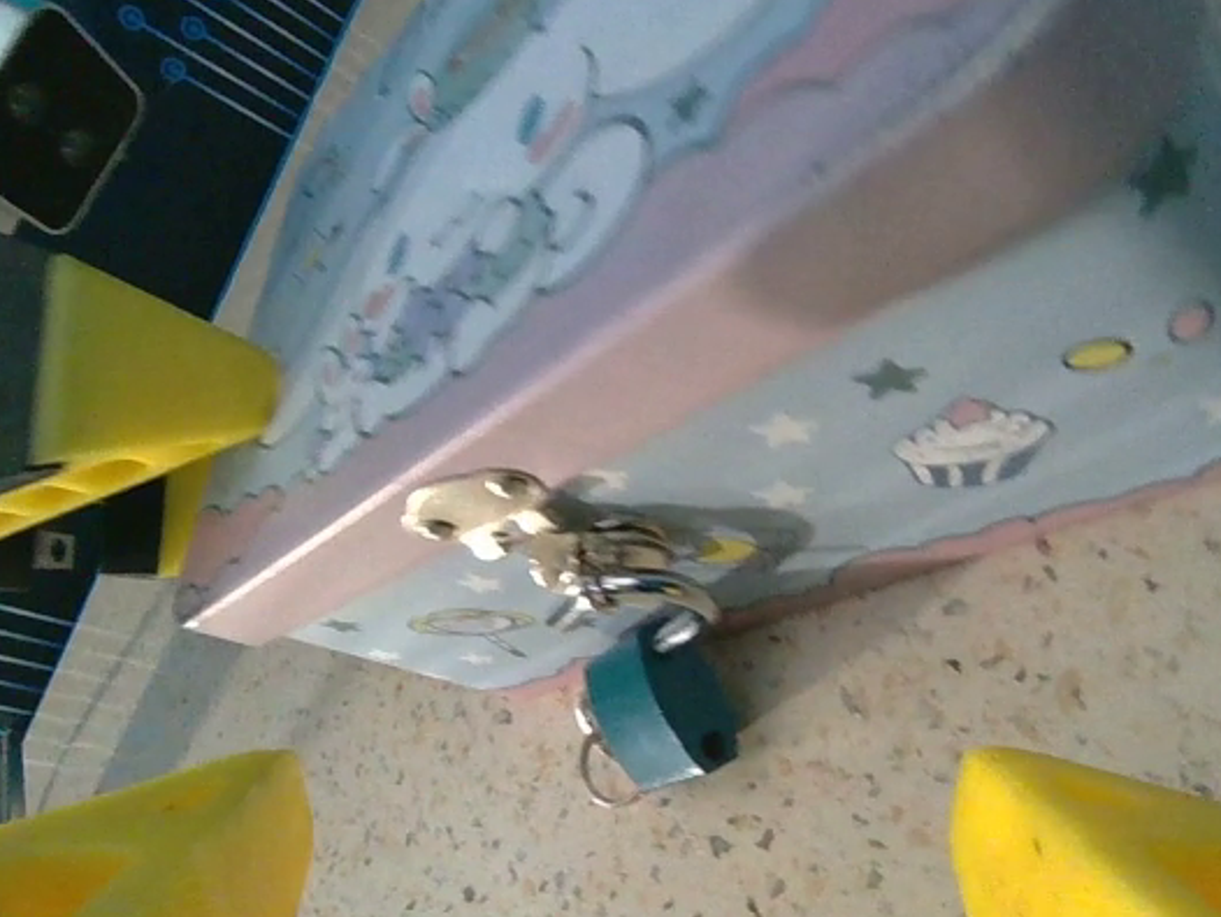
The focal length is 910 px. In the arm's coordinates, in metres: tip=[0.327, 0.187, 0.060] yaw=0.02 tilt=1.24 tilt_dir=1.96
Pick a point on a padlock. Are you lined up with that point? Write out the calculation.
Padlock: at (655, 713)
Where the gripper would land if lowered vertically: (907, 865)
Gap right in the image ≈ -0.027 m
Gap up in the image ≈ 0.024 m
Image right, in the arm's axes = (cos(yaw), sin(yaw)) = (cos(0.02), sin(0.02)) = (1.000, 0.020)
Image up, in the arm's axes = (-sin(yaw), cos(yaw)) = (-0.020, 1.000)
Move = gap right × image right + gap up × image up = -0.027 × (1.000, 0.020) + 0.024 × (-0.020, 1.000) = (-0.027, 0.023) m
Goal = tip + move = (0.327, 0.187) + (-0.027, 0.023) = (0.300, 0.210) m
Distance to move = √((-0.027)² + 0.023²) = 0.035 m
Lined up (within 0.02 m)? 0.035 ≥ 0.02, so no
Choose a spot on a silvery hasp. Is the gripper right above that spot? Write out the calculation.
Silvery hasp: at (497, 514)
Where the gripper would land if lowered vertically: (907, 865)
Gap right in the image ≈ -0.014 m
Gap up in the image ≈ 0.037 m
Image right, in the arm's axes = (cos(yaw), sin(yaw)) = (cos(0.02), sin(0.02)) = (1.000, 0.020)
Image up, in the arm's axes = (-sin(yaw), cos(yaw)) = (-0.020, 1.000)
Move = gap right × image right + gap up × image up = -0.014 × (1.000, 0.020) + 0.037 × (-0.020, 1.000) = (-0.015, 0.037) m
Goal = tip + move = (0.327, 0.187) + (-0.015, 0.037) = (0.312, 0.224) m
Distance to move = √((-0.015)² + 0.037²) = 0.040 m
Lined up (within 0.02 m)? 0.040 ≥ 0.02, so no
